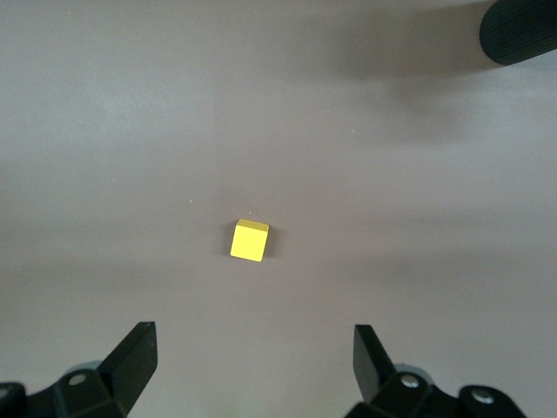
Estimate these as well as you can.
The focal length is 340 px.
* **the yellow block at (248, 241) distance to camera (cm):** 51.4
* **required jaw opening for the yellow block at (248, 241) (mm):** 53
